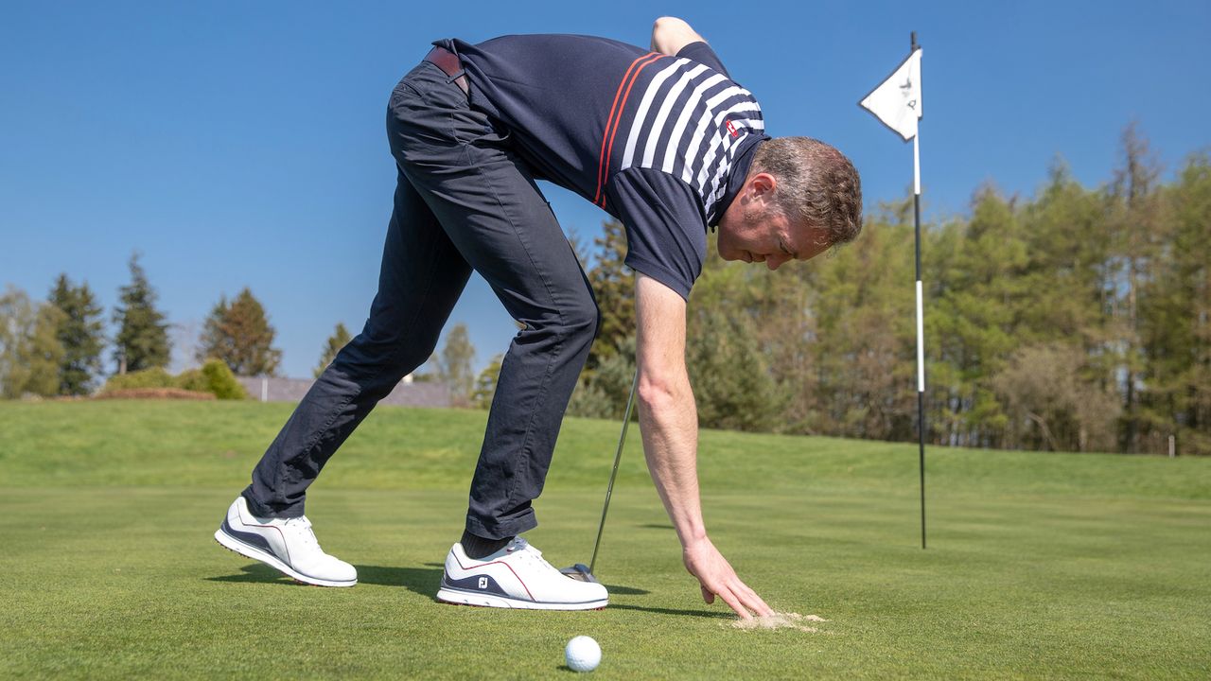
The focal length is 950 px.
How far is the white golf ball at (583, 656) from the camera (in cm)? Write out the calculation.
Edge pixels: (564, 653), (601, 653)
Real span ≈ 7.0 cm
Span in pixels = 601 − 564 = 37 px
Distance = focal length × real span ÷ span in pixels = 950 × 7.0 ÷ 37 = 179.7 cm
